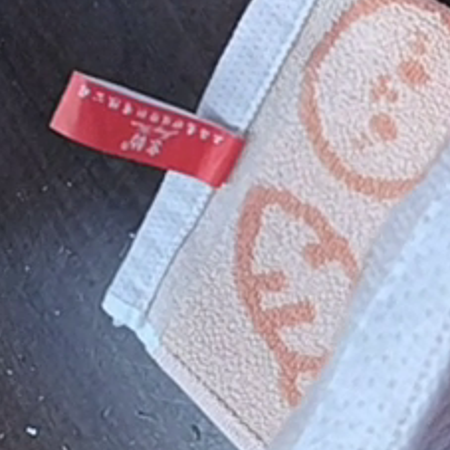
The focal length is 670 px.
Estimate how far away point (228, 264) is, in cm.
18.3
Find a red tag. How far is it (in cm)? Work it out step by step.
Pixel: (100, 115)
Edges: (137, 162), (158, 102)
Size in the image = √((158 - 137)² + (162 - 102)²) = 64 px
Physical size ≈ 1.6 cm
Depth = focal length · physical size / size in the image = 670 · 1.6 / 64 = 16.8 cm
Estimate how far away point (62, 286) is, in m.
0.223
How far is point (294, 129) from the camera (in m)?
0.173
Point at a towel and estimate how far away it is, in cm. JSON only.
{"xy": [373, 316], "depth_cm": 8.4}
